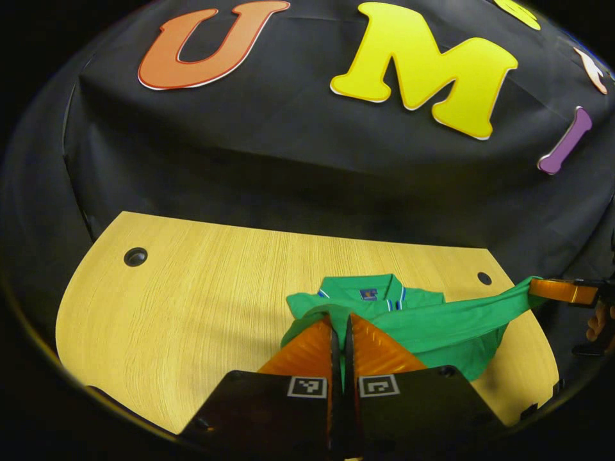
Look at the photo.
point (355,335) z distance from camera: 0.104 metres
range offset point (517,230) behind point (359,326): 0.273 metres
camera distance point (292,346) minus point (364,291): -0.248 metres
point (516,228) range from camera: 0.388 metres
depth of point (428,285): 0.393 metres
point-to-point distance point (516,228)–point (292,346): 0.722 metres
